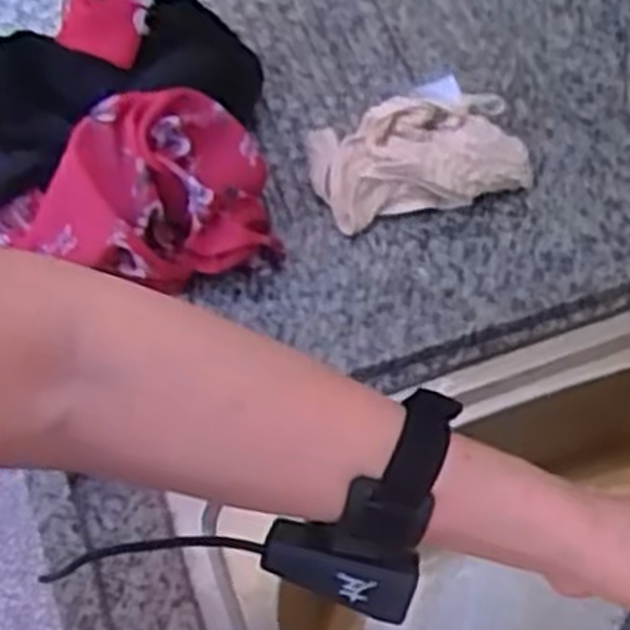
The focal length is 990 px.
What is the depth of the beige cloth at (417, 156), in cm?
70.7
